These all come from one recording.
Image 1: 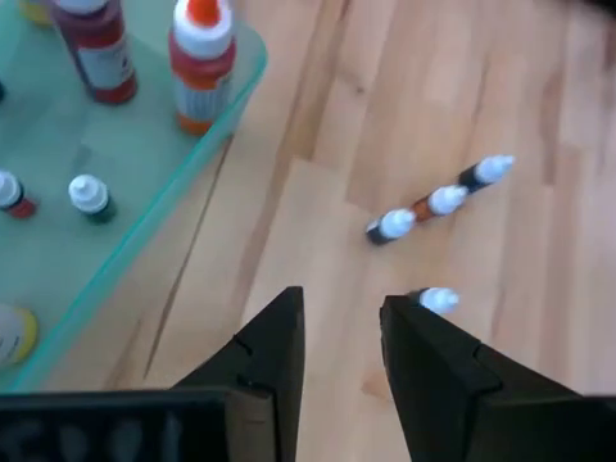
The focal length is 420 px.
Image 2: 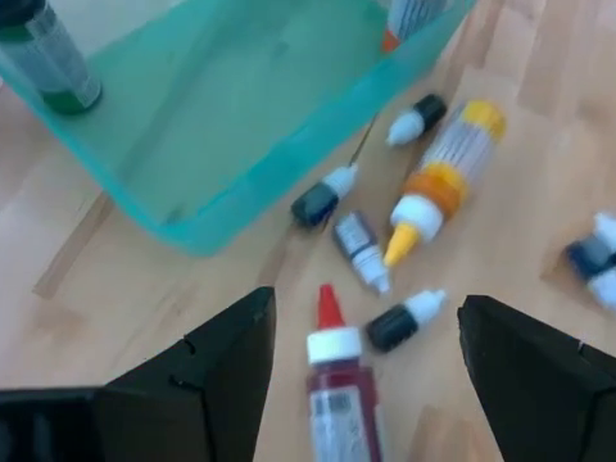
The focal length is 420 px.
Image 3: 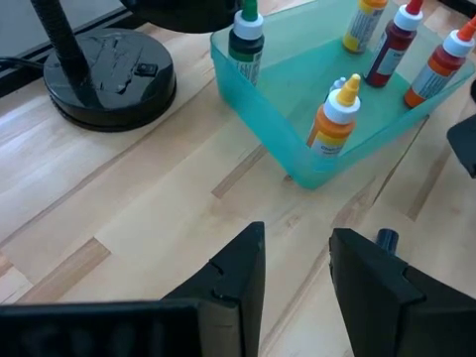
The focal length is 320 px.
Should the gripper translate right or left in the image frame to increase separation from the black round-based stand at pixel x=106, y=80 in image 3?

right

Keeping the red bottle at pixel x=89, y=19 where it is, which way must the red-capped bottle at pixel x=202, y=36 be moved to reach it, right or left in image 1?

left

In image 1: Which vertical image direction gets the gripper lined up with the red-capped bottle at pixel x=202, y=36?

up

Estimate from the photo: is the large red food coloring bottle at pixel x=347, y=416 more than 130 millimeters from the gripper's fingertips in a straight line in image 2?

no

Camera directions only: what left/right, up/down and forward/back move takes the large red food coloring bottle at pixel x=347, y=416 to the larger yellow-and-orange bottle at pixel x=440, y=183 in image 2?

right 54 millimeters; up 109 millimeters; forward 48 millimeters

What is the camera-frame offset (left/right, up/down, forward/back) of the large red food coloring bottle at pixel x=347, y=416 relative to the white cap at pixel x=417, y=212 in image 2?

left 40 millimeters; down 93 millimeters; back 44 millimeters

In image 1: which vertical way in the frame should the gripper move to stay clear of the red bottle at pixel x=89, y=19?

down

